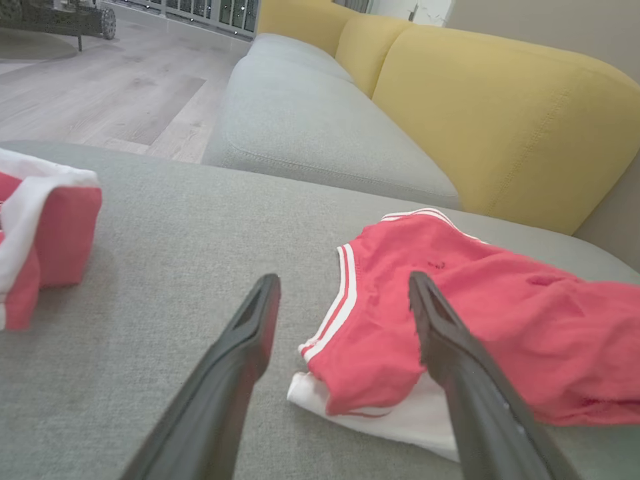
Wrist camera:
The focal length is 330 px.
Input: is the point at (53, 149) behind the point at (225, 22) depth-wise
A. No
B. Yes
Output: A
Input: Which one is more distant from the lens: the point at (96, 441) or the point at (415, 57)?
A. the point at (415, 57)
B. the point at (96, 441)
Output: A
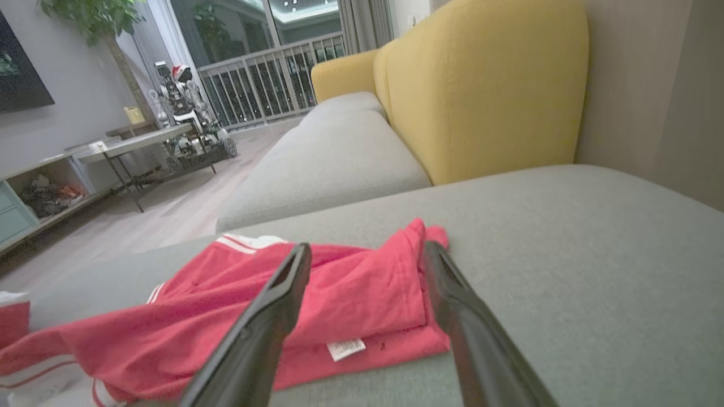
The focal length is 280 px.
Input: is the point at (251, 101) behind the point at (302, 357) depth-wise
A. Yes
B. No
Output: A
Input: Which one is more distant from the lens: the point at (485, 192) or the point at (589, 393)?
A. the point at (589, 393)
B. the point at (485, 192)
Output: B
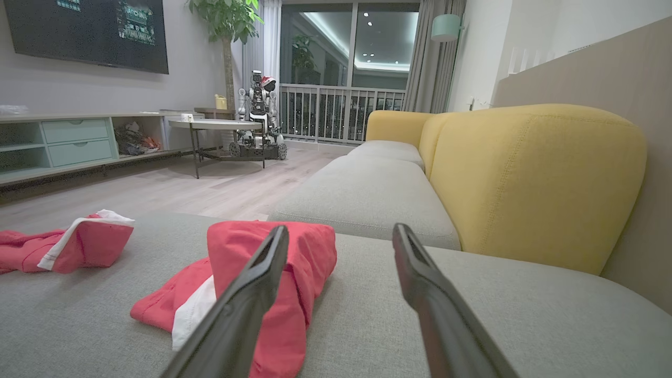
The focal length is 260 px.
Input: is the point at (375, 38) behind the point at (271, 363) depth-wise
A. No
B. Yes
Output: B
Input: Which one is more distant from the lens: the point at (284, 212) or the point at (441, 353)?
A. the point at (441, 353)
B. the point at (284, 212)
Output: B
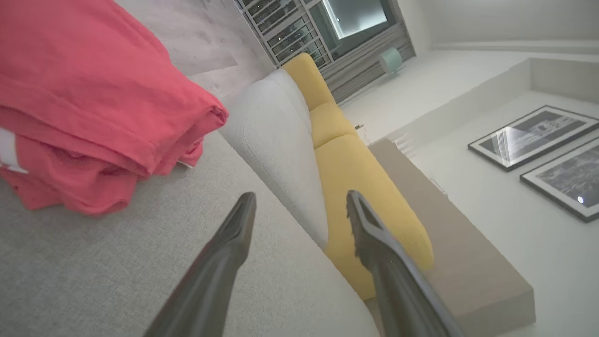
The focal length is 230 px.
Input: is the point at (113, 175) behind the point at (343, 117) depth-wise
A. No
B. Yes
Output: A
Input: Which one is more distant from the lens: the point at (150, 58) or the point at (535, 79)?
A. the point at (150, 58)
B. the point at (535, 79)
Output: B
